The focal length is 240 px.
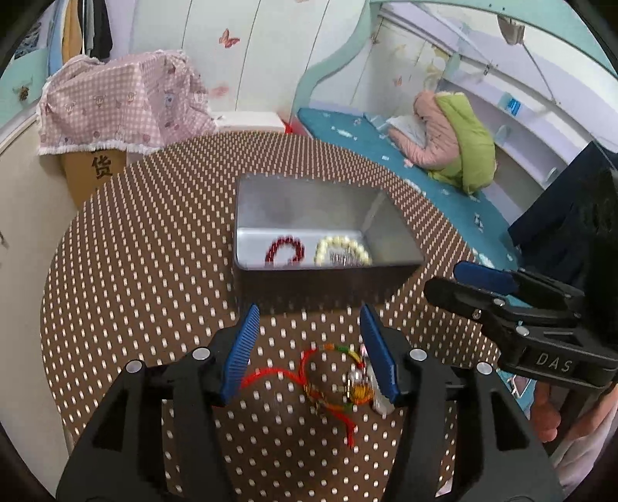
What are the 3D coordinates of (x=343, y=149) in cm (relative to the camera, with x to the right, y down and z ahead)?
(6.6, -19.6, 43.4)

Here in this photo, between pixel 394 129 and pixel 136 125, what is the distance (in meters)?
1.415

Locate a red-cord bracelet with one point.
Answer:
(328, 380)

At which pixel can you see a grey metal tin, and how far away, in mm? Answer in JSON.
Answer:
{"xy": [309, 288], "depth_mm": 162}

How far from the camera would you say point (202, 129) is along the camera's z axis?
1.039 metres

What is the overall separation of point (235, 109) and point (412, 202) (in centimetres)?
141.4

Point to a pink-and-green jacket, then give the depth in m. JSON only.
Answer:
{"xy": [456, 139], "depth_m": 1.022}

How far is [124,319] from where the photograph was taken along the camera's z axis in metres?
0.145

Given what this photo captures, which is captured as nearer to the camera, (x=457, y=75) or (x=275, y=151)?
(x=275, y=151)

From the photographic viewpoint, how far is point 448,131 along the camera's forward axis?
1.035m

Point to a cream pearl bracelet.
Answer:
(342,251)

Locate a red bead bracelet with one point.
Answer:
(286, 251)

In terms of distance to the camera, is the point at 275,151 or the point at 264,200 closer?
the point at 264,200

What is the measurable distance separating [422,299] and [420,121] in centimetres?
141.7

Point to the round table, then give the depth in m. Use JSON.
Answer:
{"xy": [155, 270], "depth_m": 0.182}

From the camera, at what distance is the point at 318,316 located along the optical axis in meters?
0.196

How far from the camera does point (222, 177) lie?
0.950 feet

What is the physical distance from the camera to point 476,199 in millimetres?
1230

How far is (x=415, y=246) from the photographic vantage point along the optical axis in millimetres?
184

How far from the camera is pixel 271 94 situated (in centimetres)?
129.6

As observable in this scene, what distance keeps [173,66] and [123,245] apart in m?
1.064

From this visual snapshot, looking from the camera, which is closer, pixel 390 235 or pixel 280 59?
pixel 390 235

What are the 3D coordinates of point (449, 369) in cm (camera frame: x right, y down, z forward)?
(4.9, 4.2, 6.5)
